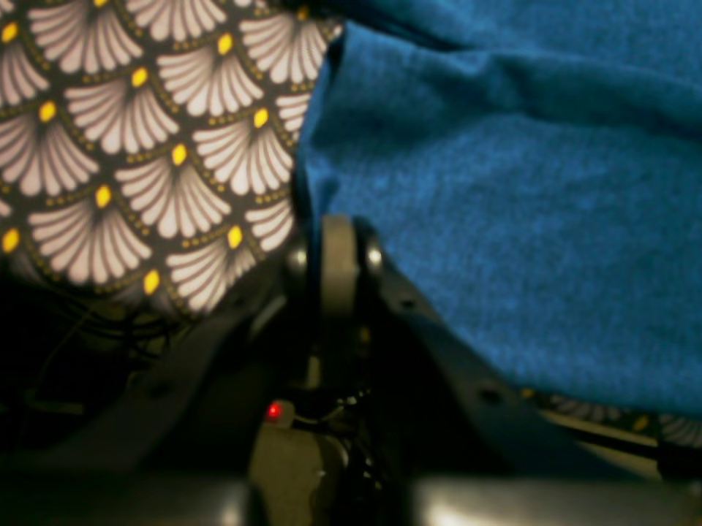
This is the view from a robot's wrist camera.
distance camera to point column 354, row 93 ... 12.6 centimetres
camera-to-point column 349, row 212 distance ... 12.5 centimetres
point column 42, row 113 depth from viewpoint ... 11.2 centimetres
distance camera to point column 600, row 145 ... 14.5 centimetres
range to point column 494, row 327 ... 12.8 centimetres
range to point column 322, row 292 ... 9.7 centimetres
